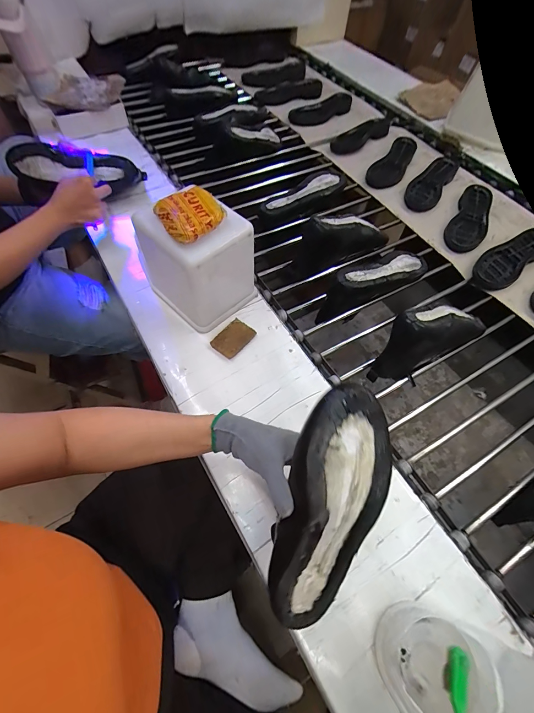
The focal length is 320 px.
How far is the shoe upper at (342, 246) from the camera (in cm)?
70.1
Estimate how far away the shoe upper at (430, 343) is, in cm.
58.0
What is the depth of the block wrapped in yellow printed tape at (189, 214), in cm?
46.1
